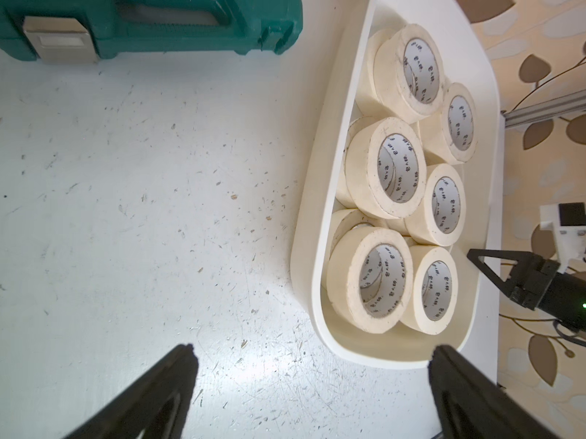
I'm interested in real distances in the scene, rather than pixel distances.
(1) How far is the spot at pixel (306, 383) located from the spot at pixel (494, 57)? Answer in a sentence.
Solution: The spot at pixel (306, 383) and the spot at pixel (494, 57) sit about 69.0 cm from each other.
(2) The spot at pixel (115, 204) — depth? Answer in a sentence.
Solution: The spot at pixel (115, 204) sits 22.1 cm from the camera.
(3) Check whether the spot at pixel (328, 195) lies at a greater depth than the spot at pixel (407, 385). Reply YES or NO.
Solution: NO
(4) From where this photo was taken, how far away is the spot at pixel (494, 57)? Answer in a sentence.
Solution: The camera sees the spot at pixel (494, 57) at a depth of 48.6 cm.
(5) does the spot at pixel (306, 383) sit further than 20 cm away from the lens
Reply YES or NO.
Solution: YES
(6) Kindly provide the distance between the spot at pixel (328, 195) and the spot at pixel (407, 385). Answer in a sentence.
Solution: Going straight from the spot at pixel (328, 195) to the spot at pixel (407, 385) covers 39.5 cm.
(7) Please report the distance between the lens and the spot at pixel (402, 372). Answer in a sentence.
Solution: The camera is separated from the spot at pixel (402, 372) by 40.8 cm.
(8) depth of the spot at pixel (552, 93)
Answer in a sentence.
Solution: The depth of the spot at pixel (552, 93) is 56.1 cm.
